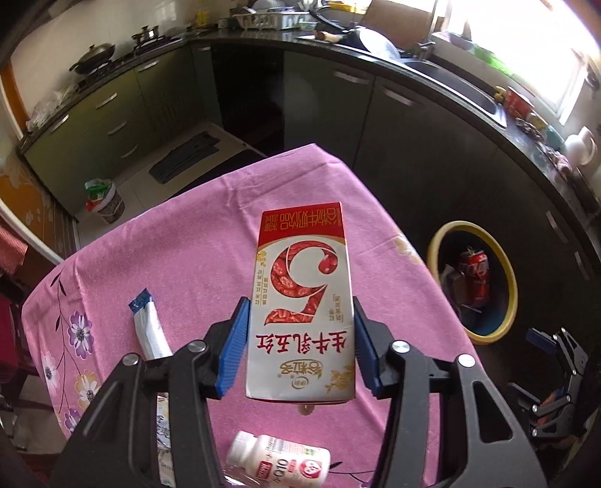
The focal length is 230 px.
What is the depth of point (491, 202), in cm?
50.4
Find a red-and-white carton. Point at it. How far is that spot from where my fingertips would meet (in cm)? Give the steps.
Where the fingertips would meet: at (297, 306), depth ~ 13.1 cm
Red-and-white carton: at (301, 331), depth ~ 10.4 cm
Ahead = object depth - fingertip depth = 10.4 - 13.1 = -2.7 cm
Right of the fingertips ~ 0.2 cm
Down from the fingertips ~ 0.5 cm
Total distance = sqrt(ahead**2 + right**2 + down**2) = sqrt((-2.7)**2 + 0.2**2 + 0.5**2) = 2.8 cm
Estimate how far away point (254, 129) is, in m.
1.188
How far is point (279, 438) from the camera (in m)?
0.170
